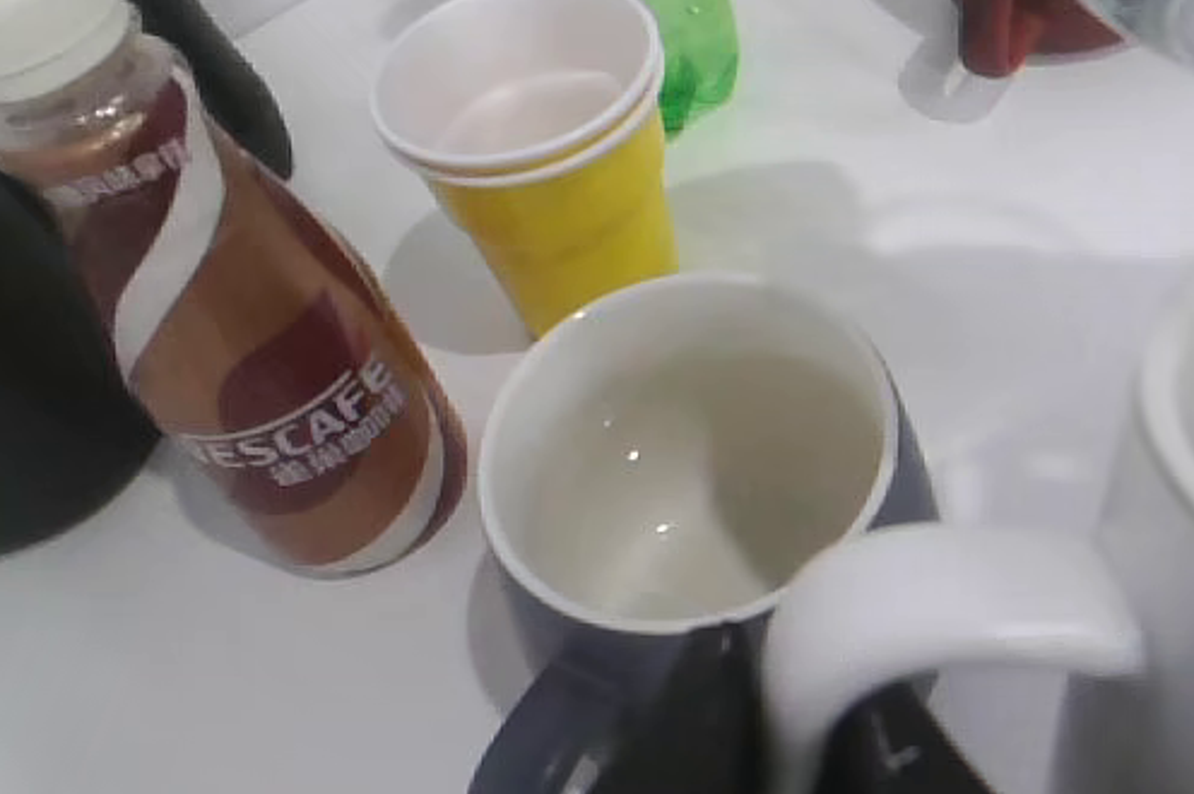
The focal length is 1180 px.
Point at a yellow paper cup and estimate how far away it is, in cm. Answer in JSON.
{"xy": [518, 95], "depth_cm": 31.8}
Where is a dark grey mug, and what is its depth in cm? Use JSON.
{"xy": [699, 431], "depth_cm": 25.9}
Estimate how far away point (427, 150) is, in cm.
27.2
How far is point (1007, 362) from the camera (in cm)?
31.0
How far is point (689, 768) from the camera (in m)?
0.09
